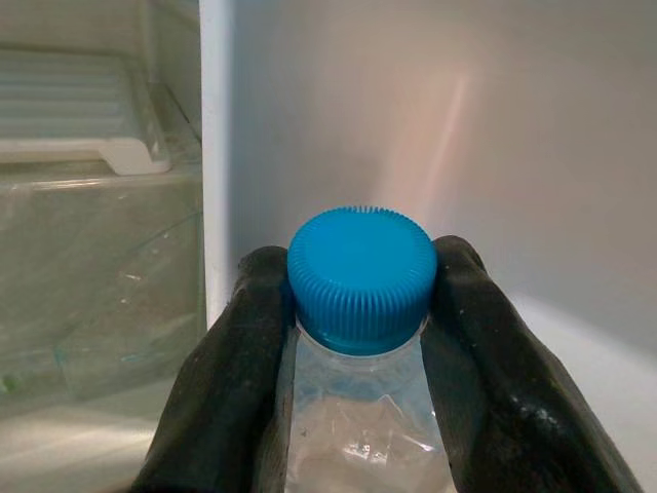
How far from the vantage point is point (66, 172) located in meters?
0.265

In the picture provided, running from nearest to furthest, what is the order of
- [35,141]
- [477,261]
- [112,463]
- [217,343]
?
[217,343] → [477,261] → [35,141] → [112,463]

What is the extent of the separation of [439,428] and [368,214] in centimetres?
4.5

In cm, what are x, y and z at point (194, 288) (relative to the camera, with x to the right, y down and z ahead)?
(-12.1, 4.0, 36.8)

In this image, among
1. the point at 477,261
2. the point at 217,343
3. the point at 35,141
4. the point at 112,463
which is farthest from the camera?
the point at 112,463

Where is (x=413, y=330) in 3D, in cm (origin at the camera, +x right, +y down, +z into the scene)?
(1.7, 1.7, 8.1)

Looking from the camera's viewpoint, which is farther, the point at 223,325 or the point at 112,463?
the point at 112,463

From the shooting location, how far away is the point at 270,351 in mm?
63

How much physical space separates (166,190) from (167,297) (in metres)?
0.110

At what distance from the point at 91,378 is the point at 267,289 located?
38.1cm

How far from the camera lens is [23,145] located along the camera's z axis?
0.806 feet

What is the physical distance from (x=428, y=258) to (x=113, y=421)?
0.369 meters

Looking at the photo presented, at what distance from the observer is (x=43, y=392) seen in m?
0.357

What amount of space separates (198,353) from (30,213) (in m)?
0.277

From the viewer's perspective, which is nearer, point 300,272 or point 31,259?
point 300,272

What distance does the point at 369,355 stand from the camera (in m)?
0.081

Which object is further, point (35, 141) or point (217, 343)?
point (35, 141)

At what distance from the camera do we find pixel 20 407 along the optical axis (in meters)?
0.346

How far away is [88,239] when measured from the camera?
0.302 m

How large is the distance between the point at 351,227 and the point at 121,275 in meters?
0.303

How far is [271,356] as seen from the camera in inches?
2.46

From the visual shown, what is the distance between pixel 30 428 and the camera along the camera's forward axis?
0.335 meters

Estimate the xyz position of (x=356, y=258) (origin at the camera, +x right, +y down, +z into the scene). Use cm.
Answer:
(0.5, 0.3, 8.0)
